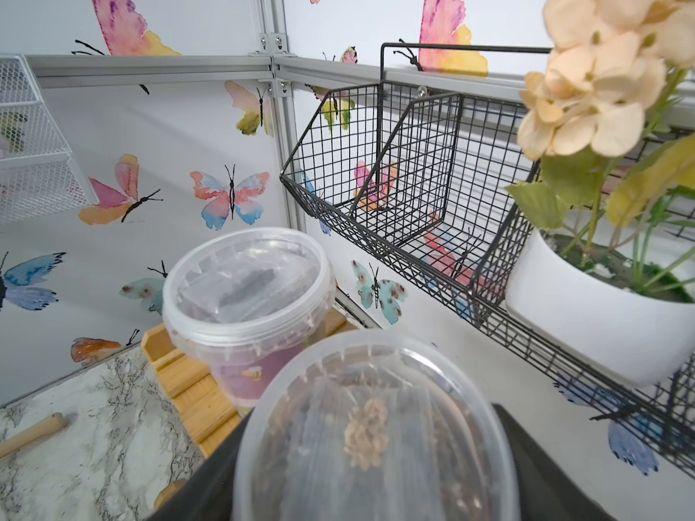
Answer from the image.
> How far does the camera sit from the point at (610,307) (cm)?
Approximately 13.2 cm
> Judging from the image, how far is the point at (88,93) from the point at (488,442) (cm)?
Approximately 57.7 cm
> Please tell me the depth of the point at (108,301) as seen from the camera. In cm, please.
Approximately 54.1 cm
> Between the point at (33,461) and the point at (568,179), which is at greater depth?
The point at (33,461)
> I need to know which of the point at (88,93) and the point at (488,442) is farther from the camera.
The point at (88,93)
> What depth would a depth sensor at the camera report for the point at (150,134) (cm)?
Approximately 47.7 cm
